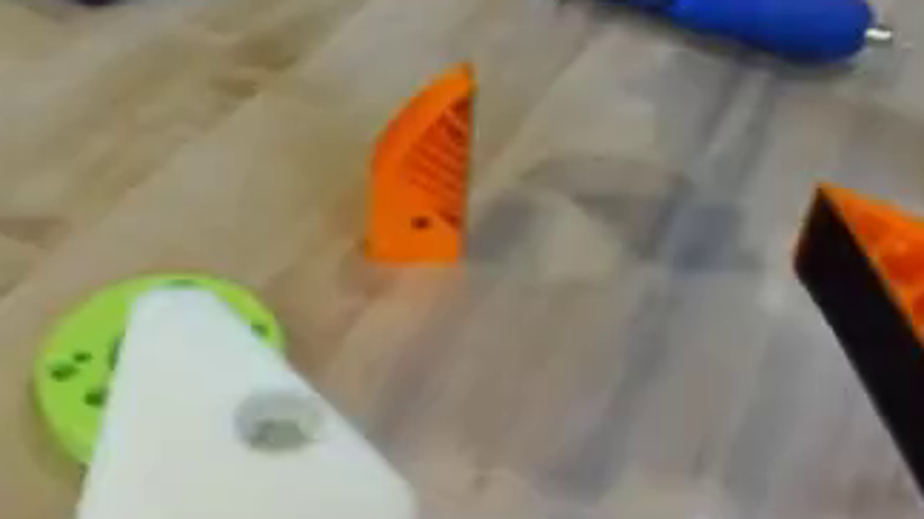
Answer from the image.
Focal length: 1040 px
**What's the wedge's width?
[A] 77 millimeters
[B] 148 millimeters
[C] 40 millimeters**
[C] 40 millimeters

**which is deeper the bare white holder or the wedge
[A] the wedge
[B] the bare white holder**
[A] the wedge

